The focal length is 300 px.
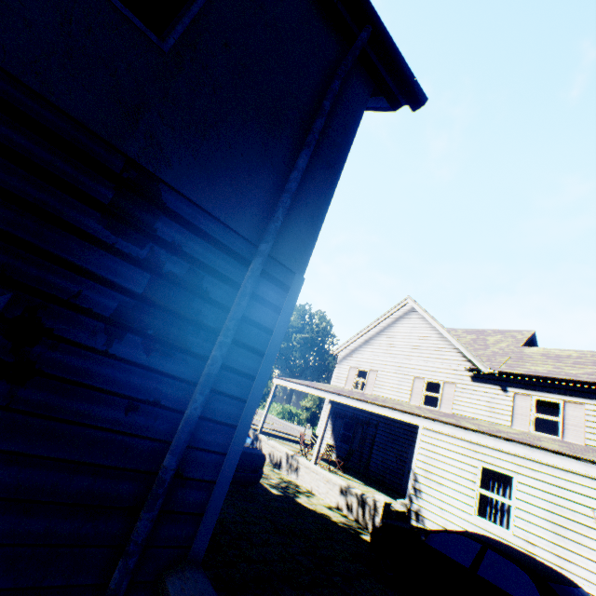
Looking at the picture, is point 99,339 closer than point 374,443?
Yes

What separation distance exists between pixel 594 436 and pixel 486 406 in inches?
147

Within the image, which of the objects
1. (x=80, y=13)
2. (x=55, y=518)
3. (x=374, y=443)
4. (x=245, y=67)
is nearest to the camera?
(x=55, y=518)

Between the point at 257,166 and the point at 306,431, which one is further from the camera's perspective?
the point at 306,431

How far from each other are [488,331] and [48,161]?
2393 cm

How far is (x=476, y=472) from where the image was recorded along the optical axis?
9.38 m

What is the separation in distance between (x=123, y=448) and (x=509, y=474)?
35.5 feet

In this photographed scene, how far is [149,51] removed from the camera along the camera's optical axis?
95.1 inches

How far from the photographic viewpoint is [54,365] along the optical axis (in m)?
1.94

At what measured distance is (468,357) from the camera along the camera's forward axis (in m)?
15.6

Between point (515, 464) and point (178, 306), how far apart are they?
35.7 feet

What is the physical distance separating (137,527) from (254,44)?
4.38 meters

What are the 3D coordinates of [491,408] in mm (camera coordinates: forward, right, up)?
(14180, 9195, -5251)

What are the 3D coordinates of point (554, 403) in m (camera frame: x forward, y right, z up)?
(15.53, 13.37, -5.51)

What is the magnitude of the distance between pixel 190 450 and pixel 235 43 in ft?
12.4

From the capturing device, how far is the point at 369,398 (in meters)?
15.2

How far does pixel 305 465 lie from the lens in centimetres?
1230

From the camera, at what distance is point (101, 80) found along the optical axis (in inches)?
86.3

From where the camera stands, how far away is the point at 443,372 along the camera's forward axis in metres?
16.6

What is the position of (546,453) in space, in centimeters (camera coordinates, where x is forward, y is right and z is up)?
(839, 699, -437)

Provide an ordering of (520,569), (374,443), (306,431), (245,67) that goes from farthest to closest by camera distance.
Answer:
(306,431), (374,443), (520,569), (245,67)

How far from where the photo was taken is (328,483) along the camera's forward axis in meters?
11.2
